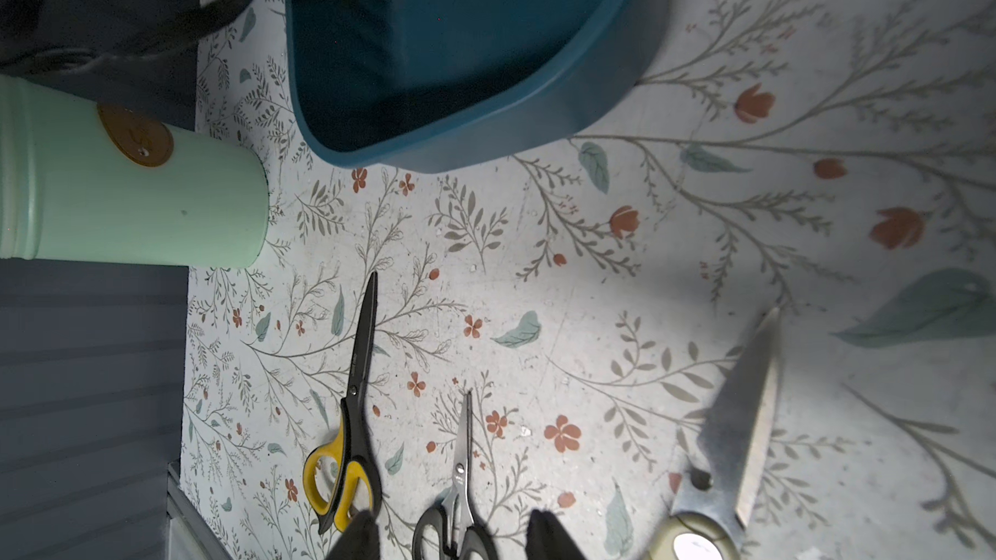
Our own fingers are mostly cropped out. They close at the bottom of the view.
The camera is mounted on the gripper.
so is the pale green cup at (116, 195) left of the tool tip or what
yes

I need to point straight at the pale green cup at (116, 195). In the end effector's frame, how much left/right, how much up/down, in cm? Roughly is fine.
23 cm left / 5 cm up

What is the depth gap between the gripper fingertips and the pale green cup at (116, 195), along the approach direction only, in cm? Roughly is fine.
19 cm

